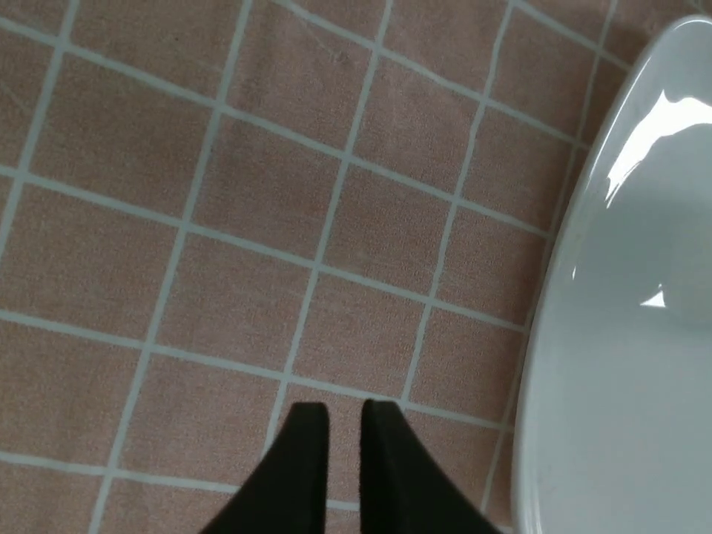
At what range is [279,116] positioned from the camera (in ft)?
0.708

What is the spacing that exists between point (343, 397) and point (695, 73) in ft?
0.673

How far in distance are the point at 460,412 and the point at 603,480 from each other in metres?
0.079

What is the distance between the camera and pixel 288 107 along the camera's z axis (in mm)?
217

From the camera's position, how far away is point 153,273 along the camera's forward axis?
0.198m

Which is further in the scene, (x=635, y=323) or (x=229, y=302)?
(x=635, y=323)

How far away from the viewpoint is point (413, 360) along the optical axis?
242 mm

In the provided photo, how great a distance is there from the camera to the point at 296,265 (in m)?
0.219

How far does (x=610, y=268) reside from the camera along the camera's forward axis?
281 millimetres

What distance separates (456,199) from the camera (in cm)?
24.9

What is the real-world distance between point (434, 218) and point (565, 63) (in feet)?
0.287

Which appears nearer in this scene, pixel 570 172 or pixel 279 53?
pixel 279 53

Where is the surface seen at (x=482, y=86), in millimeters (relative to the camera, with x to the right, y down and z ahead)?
(47, -67, 253)

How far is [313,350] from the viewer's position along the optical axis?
22.3 cm

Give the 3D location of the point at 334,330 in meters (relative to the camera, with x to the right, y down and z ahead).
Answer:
(-0.007, 0.022, 0.227)

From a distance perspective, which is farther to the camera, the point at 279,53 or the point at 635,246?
the point at 635,246

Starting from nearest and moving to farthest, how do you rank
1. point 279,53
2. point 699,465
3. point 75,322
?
point 75,322 → point 279,53 → point 699,465

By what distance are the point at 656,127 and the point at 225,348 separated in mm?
202

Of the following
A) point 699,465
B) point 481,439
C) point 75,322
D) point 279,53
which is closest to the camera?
point 75,322

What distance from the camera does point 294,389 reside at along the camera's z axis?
22.0 centimetres

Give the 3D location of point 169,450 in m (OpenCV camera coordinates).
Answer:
(-0.057, 0.056, 0.201)

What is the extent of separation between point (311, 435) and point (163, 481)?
121mm

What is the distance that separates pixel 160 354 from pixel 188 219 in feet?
0.137
